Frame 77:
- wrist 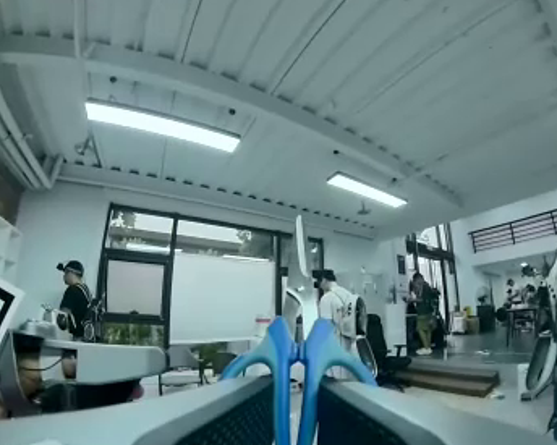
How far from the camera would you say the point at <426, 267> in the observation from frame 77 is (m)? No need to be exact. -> It's about 4.8 meters away.
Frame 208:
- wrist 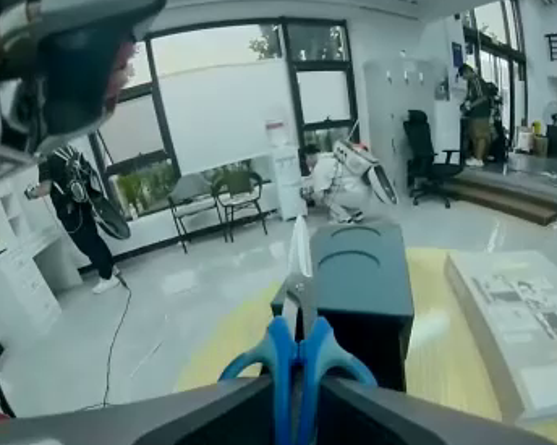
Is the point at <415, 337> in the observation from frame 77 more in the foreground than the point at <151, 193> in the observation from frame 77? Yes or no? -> No.
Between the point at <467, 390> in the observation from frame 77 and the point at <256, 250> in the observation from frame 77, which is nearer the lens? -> The point at <467, 390> in the observation from frame 77, I think.
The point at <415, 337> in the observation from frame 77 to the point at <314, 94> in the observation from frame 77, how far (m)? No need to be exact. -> My estimate is 4.6 meters.
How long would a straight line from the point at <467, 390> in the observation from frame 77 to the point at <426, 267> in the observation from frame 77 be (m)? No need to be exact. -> Estimated: 3.1 meters.
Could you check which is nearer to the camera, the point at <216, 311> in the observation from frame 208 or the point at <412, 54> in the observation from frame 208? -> The point at <216, 311> in the observation from frame 208 is the nearer one.
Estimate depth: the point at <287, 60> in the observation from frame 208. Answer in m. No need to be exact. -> The camera is 2.9 meters from the point at <287, 60> in the observation from frame 208.
